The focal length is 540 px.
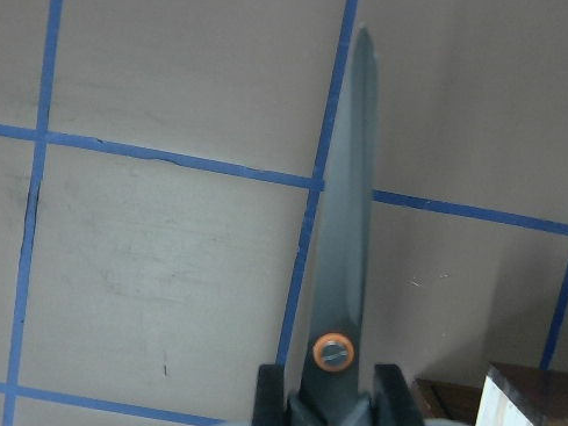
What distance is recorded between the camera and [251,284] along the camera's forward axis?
0.488m

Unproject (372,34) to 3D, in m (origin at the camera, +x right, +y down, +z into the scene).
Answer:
(0.075, -0.151, 0.450)

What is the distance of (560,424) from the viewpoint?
0.328 metres

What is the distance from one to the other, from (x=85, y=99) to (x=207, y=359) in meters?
0.257

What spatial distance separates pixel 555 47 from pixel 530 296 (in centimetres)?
22.0

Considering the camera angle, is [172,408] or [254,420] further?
[172,408]

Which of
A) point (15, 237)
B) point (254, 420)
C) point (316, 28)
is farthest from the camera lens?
point (15, 237)

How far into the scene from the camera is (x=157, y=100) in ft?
1.513

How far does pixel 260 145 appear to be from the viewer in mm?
467

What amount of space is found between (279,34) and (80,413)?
0.393 metres

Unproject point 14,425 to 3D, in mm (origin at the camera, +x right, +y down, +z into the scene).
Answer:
(-255, 201, 512)

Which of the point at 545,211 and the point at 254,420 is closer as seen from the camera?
the point at 254,420

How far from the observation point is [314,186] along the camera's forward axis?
473mm

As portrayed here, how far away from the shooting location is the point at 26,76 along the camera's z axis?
458 millimetres

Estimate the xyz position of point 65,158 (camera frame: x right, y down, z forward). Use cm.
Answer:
(-19.1, -4.8, 47.0)

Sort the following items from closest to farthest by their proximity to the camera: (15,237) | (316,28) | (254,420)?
(254,420) < (316,28) < (15,237)

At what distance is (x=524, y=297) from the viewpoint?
0.488m

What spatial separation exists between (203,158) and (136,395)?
0.231m

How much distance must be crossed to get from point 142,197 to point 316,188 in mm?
154

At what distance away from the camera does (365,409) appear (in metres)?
0.153

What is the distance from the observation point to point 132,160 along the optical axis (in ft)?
1.542

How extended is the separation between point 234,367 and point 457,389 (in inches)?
8.04

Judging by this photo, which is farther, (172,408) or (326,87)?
(172,408)
